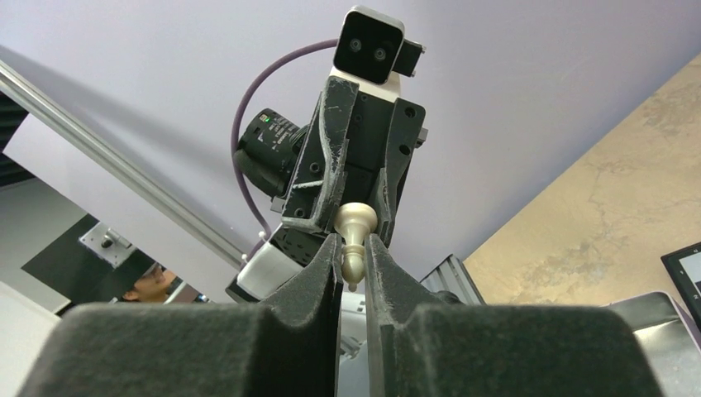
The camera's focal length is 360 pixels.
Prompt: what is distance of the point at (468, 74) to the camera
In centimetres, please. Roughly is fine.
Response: 63

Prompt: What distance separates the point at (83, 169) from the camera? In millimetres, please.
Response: 763

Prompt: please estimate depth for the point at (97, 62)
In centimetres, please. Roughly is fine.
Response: 63

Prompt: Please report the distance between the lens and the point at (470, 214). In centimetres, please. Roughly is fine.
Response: 72

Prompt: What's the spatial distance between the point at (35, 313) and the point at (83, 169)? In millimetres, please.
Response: 2706

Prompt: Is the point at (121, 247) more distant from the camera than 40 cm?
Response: Yes.

